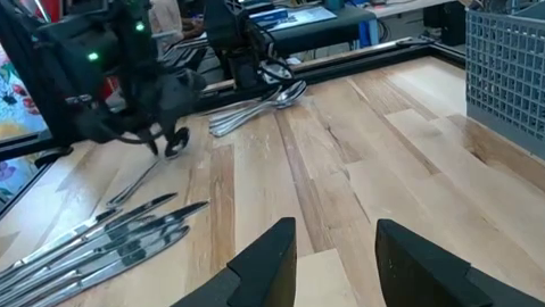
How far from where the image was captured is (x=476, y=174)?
0.351 meters

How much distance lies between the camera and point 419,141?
436mm

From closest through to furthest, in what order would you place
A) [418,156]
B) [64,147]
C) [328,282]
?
[328,282] < [418,156] < [64,147]

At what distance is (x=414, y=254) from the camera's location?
77 mm

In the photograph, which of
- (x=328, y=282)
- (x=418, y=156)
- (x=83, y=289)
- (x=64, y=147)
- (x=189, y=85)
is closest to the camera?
(x=328, y=282)

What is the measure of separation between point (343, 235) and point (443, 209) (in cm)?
9.3

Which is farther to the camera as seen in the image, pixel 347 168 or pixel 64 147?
pixel 64 147

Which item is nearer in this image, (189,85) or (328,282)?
(328,282)

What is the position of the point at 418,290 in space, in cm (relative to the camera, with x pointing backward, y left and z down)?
(-7.3, -3.0, 2.8)

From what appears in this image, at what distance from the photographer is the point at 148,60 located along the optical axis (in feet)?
1.586

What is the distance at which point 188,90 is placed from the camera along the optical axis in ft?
1.628

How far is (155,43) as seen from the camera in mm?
494

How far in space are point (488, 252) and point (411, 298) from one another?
23.3 cm

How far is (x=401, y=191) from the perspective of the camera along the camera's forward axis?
0.356 meters

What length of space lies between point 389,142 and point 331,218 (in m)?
0.158

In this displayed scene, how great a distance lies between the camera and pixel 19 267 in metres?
0.391

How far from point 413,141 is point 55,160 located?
60.3 cm

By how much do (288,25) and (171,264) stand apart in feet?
2.834

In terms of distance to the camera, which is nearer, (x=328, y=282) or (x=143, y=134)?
(x=328, y=282)

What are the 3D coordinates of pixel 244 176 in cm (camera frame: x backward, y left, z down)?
(-46.0, 3.4, 2.9)

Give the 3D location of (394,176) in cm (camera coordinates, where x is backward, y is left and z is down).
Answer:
(-38.2, -12.9, 2.5)

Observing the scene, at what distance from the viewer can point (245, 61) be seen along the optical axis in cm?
71.2

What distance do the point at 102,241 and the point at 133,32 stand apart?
0.243 meters
